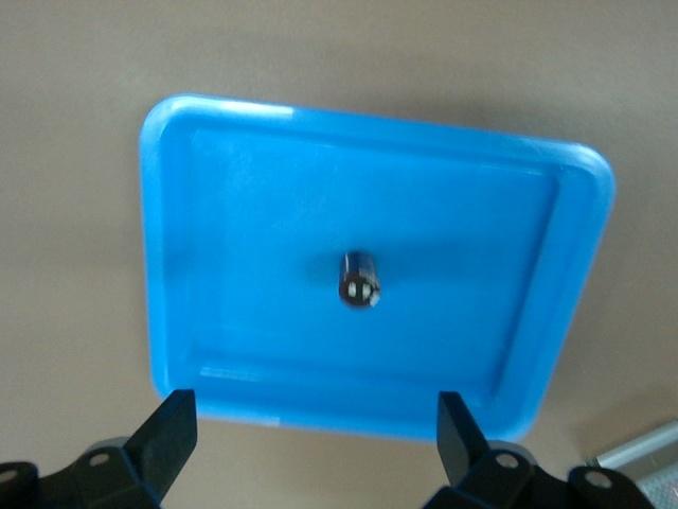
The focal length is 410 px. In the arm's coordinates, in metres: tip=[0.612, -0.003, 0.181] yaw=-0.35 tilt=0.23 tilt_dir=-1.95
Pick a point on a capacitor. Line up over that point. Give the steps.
Capacitor: at (358, 281)
Where the gripper would land: (330, 264)
Offset right in the image ≈ 0.021 m
Offset up in the image ≈ 0.004 m
Image right, in the arm's axes = (cos(yaw), sin(yaw)) = (cos(-0.35), sin(-0.35)) = (0.939, -0.343)
Image up, in the arm's axes = (-sin(yaw), cos(yaw)) = (0.343, 0.939)
Move = offset right · image right + offset up · image up = 0.021 · (0.939, -0.343) + 0.004 · (0.343, 0.939) = (0.021, -0.003) m
Goal = tip + move = (0.612, -0.003) + (0.021, -0.003) = (0.633, -0.006) m
Length of the move = √(0.021² + (-0.003)²) = 0.021 m
Lined up before the move (within 0.02 m)? 0.021 ≥ 0.02, so no
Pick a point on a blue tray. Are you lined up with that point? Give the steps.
Blue tray: at (479, 225)
Where the gripper would land: (330, 264)
Offset right in the image ≈ 0.119 m
Offset up in the image ≈ 0.032 m
Image right, in the arm's axes = (cos(yaw), sin(yaw)) = (cos(-0.35), sin(-0.35)) = (0.939, -0.343)
Image up, in the arm's axes = (-sin(yaw), cos(yaw)) = (0.343, 0.939)
Move = offset right · image right + offset up · image up = 0.119 · (0.939, -0.343) + 0.032 · (0.343, 0.939) = (0.123, -0.011) m
Goal = tip + move = (0.612, -0.003) + (0.123, -0.011) = (0.735, -0.014) m
Length of the move = √(0.123² + (-0.011)²) = 0.123 m
Lined up (within 0.02 m)? 0.123 ≥ 0.02, so no
